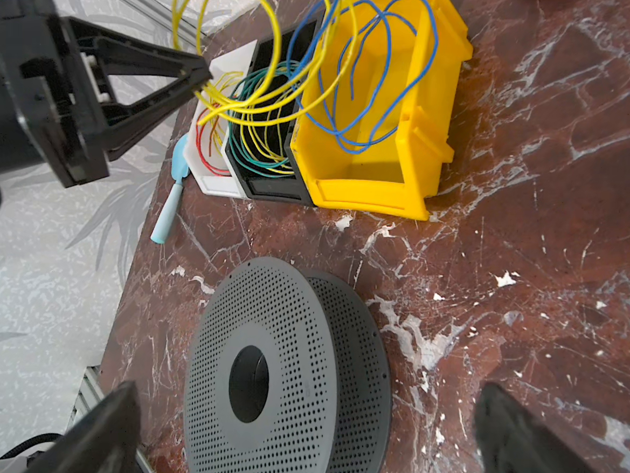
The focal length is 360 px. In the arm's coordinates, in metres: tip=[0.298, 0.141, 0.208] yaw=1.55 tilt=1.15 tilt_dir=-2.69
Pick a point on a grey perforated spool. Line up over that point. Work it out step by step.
Grey perforated spool: at (285, 451)
Going straight down, the gripper lands at: (533, 393)
Gap right in the picture ~ -0.148 m
Gap up in the picture ~ -0.033 m
Picture right, in the arm's axes = (cos(yaw), sin(yaw)) = (cos(1.55), sin(1.55)) = (0.021, 1.000)
Picture up, in the arm's axes = (-sin(yaw), cos(yaw)) = (-1.000, 0.021)
Move = gap right * picture right + gap up * picture up = -0.148 * (0.021, 1.000) + (-0.033) * (-1.000, 0.021) = (0.030, -0.149) m
New position = tip + move = (0.298, 0.141) + (0.030, -0.149) = (0.328, -0.008) m
Distance to move = sqrt(0.030**2 + (-0.149)**2) = 0.152 m
Lined up already (within 0.02 m)? 0.152 >= 0.02, so no
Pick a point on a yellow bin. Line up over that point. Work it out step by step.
Yellow bin: at (408, 177)
Going straight down, the gripper lands at: (533, 393)
Gap right in the picture ~ -0.031 m
Gap up in the picture ~ 0.130 m
Picture right, in the arm's axes = (cos(yaw), sin(yaw)) = (cos(1.55), sin(1.55)) = (0.021, 1.000)
Picture up, in the arm's axes = (-sin(yaw), cos(yaw)) = (-1.000, 0.021)
Move = gap right * picture right + gap up * picture up = -0.031 * (0.021, 1.000) + 0.130 * (-1.000, 0.021) = (-0.131, -0.028) m
New position = tip + move = (0.298, 0.141) + (-0.131, -0.028) = (0.167, 0.113) m
Distance to move = sqrt((-0.131)**2 + (-0.028)**2) = 0.134 m
Lined up already (within 0.02 m)? 0.134 >= 0.02, so no
